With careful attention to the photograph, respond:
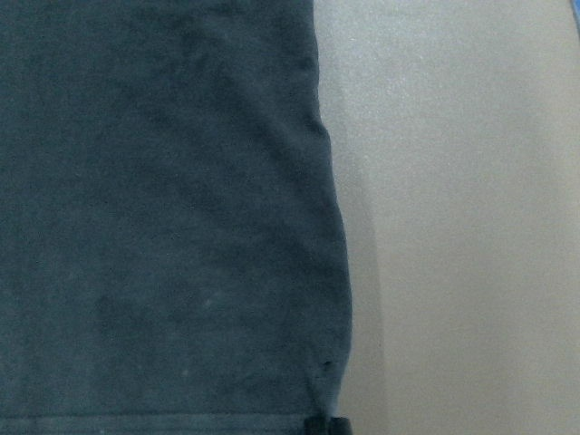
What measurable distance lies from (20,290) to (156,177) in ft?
0.24

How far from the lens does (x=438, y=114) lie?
0.19 m

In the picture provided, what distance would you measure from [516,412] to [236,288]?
12.1 centimetres

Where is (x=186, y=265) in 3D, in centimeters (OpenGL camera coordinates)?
(-4.5, -2.1, -17.8)

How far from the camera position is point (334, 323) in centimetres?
16.7

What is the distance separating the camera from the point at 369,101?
19.4 cm

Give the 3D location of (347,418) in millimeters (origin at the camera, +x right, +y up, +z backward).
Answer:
(22, -78, -161)

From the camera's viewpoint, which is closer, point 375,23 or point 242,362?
point 242,362

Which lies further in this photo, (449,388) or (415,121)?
(415,121)

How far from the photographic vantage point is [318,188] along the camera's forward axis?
0.18 meters

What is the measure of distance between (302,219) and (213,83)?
0.08 meters

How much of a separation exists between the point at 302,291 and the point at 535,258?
100 mm

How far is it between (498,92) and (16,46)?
231 mm

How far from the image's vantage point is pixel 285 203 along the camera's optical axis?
177 mm

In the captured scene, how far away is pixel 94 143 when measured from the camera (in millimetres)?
190

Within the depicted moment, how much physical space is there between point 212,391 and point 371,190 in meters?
0.11

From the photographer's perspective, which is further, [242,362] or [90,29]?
[90,29]

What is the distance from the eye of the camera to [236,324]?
0.17 metres

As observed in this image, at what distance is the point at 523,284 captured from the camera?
17.5 cm

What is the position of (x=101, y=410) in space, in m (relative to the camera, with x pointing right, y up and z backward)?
(-0.076, -0.078, -0.168)

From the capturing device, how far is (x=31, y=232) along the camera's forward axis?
0.601 ft
